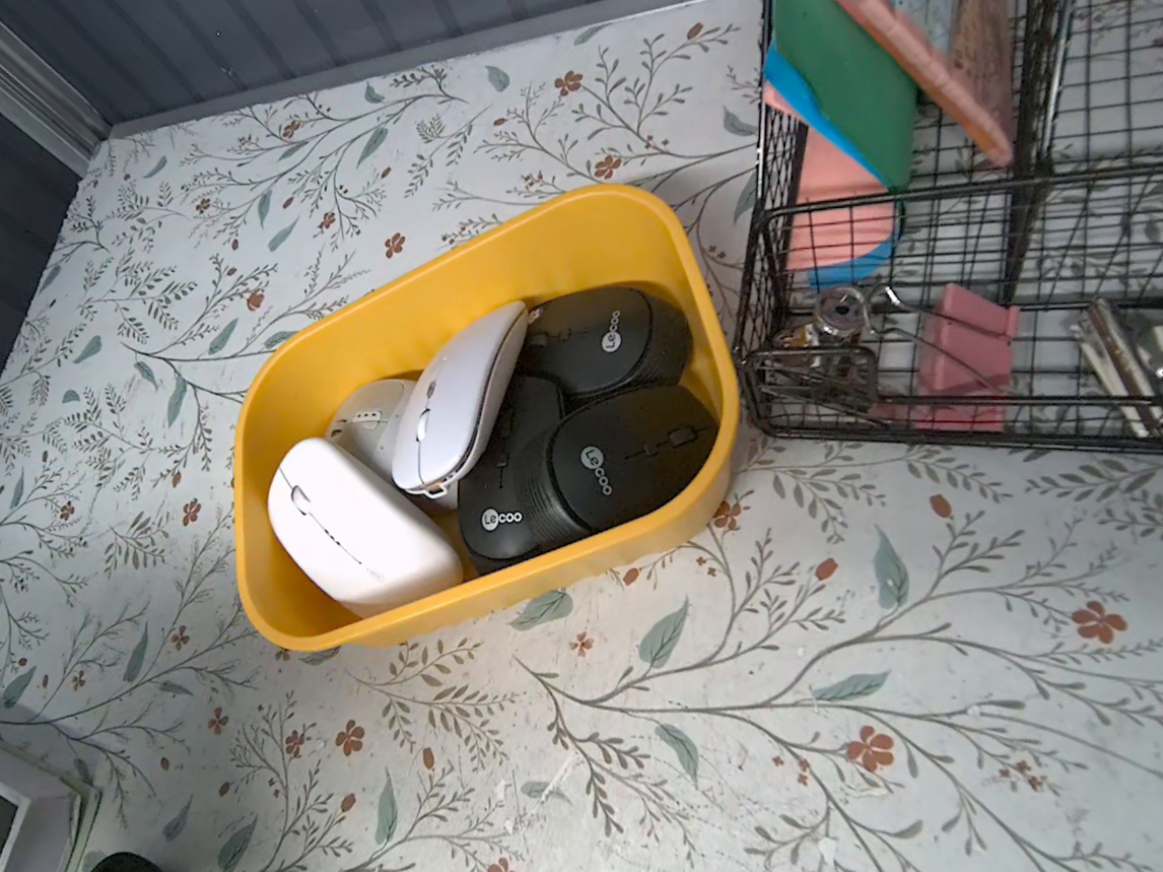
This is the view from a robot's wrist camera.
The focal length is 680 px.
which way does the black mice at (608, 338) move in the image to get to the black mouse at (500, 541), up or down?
Down
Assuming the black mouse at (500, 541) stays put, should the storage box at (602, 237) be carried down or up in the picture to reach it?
Down
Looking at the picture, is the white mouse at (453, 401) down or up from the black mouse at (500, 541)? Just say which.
Up
